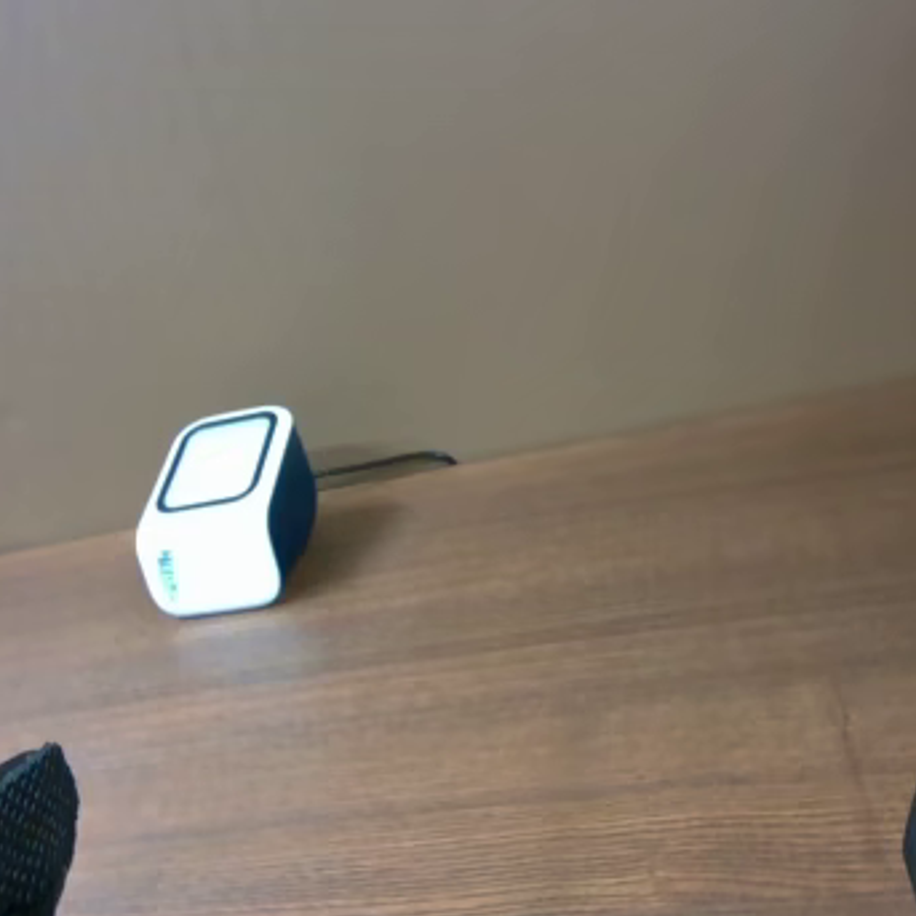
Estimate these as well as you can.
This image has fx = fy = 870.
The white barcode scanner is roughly 11.5 cm across.
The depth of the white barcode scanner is 51.0 cm.
